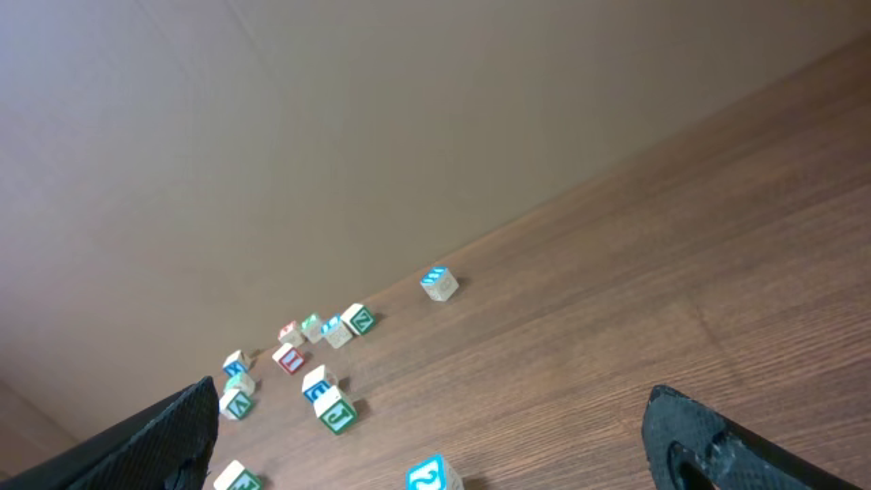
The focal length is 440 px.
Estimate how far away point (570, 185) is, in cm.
60.1
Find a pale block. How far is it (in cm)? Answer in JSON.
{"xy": [440, 285], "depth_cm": 53.9}
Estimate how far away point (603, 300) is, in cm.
38.3
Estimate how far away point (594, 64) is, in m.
0.53
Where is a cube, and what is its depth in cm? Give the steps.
Position in the image: (334, 409)
Endpoints: (320, 395), (350, 425)
Size in pixels = sqrt((350 - 320)^2 + (425 - 395)^2) = 42 px
Physical size ≈ 4.3 cm
Distance from the camera = focal length * physical size / size in pixels = 440 * 4.3 / 42 = 45.0 cm
